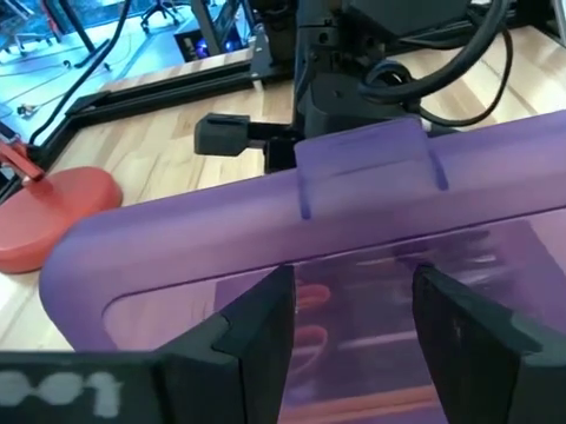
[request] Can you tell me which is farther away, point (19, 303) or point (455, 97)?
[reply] Point (455, 97)
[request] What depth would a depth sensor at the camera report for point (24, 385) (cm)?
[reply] Roughly 3.7 cm
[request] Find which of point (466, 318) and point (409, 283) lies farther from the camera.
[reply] Point (409, 283)
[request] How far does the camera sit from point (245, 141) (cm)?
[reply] Roughly 24.9 cm
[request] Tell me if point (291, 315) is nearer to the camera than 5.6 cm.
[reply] No
